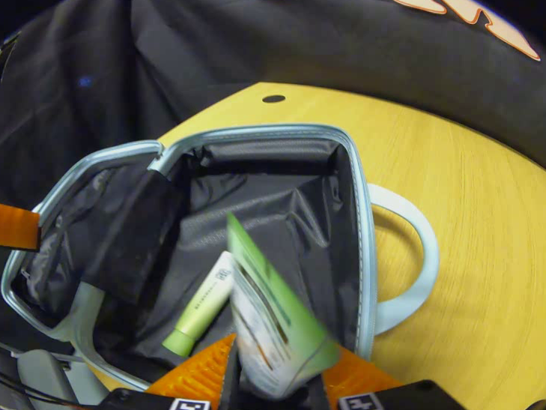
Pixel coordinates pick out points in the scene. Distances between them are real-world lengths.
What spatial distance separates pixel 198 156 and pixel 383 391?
1.105 ft

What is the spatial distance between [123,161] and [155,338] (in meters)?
0.301

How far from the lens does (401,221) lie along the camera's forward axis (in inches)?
10.83

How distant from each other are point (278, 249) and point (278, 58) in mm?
592

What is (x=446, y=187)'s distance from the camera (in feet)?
1.023

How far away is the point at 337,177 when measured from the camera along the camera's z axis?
281 mm

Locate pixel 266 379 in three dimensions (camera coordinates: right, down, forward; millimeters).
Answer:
(-2, 78, 73)

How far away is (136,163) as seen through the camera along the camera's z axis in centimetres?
31.7

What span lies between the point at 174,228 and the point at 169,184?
6.0cm

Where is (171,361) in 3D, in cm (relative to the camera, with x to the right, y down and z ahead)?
(-9.9, 16.6, 16.9)

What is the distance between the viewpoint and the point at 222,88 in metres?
0.721

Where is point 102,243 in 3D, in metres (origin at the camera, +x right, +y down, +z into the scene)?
(-0.159, 0.035, 0.182)

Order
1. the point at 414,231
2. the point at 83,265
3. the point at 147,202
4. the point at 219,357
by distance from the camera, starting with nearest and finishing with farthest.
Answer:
the point at 219,357 → the point at 83,265 → the point at 147,202 → the point at 414,231

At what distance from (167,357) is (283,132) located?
0.314 m

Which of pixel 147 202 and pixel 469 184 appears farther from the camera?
pixel 469 184

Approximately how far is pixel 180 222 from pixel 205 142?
0.415 ft

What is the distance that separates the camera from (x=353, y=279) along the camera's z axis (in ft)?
0.530

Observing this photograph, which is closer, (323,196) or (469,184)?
(323,196)

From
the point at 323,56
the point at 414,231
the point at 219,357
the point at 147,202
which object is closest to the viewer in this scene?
the point at 219,357

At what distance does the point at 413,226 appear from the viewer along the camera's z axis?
0.208 meters

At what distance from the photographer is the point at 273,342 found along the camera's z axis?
0.238 feet

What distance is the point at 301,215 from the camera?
0.271 meters

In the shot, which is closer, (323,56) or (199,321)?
(199,321)
